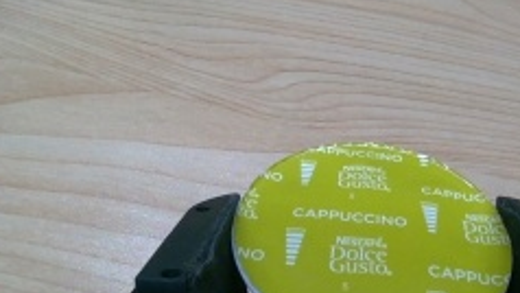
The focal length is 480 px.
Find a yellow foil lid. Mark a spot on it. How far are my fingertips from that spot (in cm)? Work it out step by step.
Where the fingertips would meet: at (364, 243), depth: about 11.2 cm
Yellow foil lid: at (374, 243), depth: about 7.8 cm
Forward = object depth - fingertip depth = 7.8 - 11.2 = -3.4 cm
Right of the fingertips: about -0.1 cm
Down from the fingertips: about -0.2 cm
Distance = sqrt(forward^2 + right^2 + down^2) = sqrt((-3.4)^2 + (-0.1)^2 + (-0.2)^2) = 3.4 cm
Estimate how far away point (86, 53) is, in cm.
16.8
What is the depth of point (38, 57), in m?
0.165
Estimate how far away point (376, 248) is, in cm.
7.7
